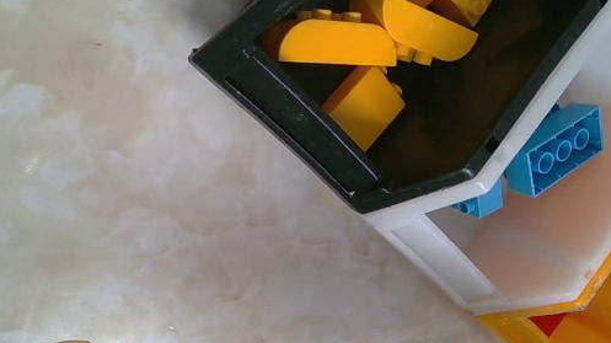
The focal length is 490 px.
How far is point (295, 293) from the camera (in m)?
0.290
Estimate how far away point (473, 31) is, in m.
0.267
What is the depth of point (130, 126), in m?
0.227
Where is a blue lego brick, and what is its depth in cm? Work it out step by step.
Pixel: (568, 138)
Opposite edges: (507, 180), (600, 115)
Size in the image = √((600 - 507)² + (180 - 115)²) = 113 px
Real size ≈ 7.0 cm
Distance from the camera = focal length × real size / size in the image = 490 × 7.0 / 113 = 30.4 cm
